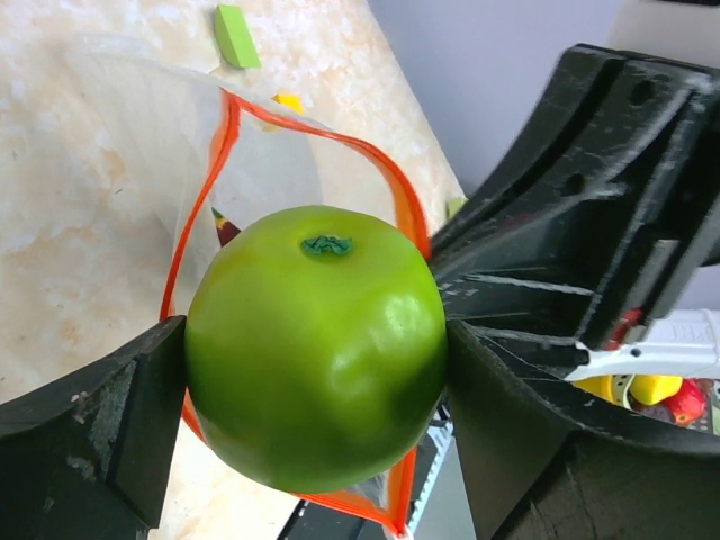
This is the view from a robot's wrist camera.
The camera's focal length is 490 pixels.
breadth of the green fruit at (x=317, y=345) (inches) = 3
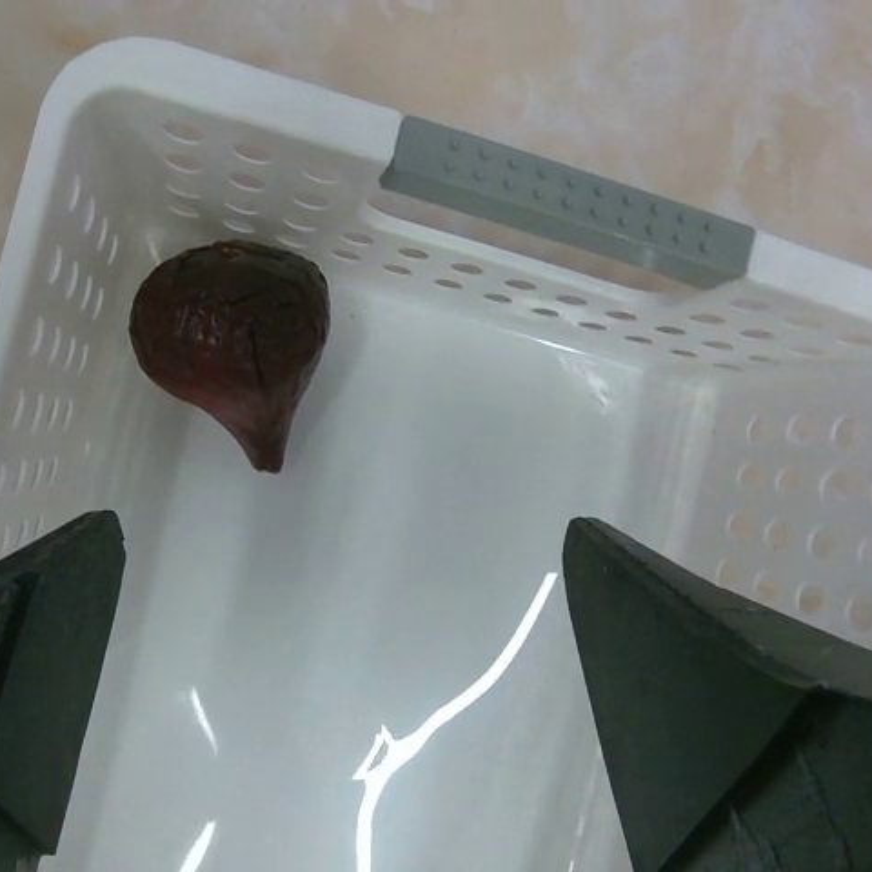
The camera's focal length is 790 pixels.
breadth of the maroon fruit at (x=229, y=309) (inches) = 2
